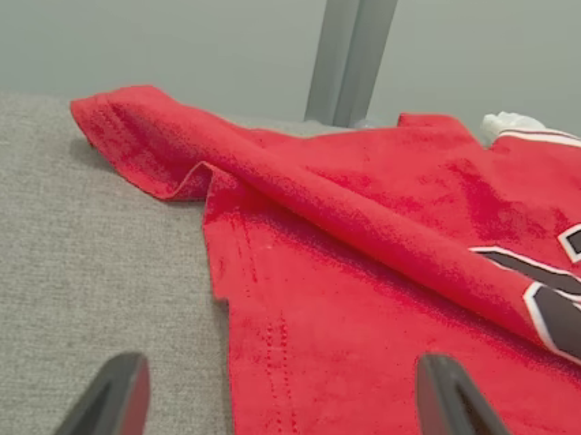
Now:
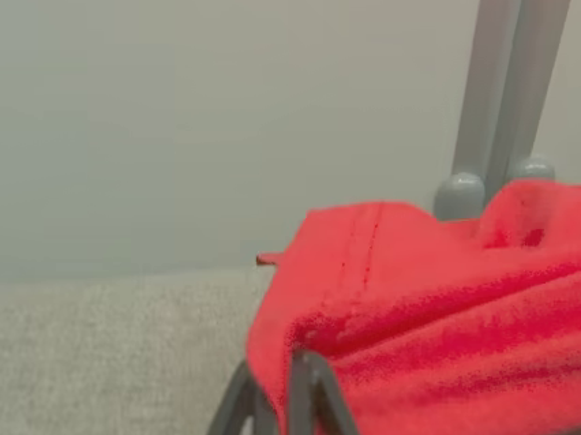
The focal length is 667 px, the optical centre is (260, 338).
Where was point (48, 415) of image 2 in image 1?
out of view
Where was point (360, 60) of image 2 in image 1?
[216, 10]
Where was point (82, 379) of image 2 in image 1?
out of view
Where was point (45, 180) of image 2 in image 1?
out of view
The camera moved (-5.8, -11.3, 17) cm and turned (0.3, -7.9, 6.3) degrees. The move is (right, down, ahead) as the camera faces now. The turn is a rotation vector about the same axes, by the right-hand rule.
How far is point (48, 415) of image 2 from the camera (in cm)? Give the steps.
Match in image 1: out of view, so can't triangulate
Estimated depth ≈ 16.9 cm
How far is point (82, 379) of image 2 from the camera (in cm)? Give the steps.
Match in image 1: out of view, so can't triangulate
Estimated depth ≈ 18.1 cm
